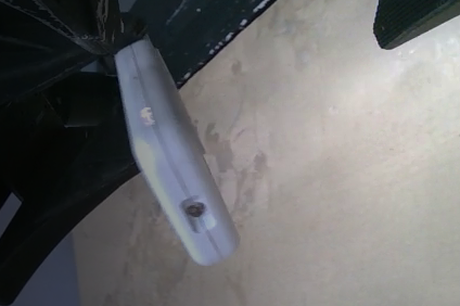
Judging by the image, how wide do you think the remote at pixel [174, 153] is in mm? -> 19 millimetres
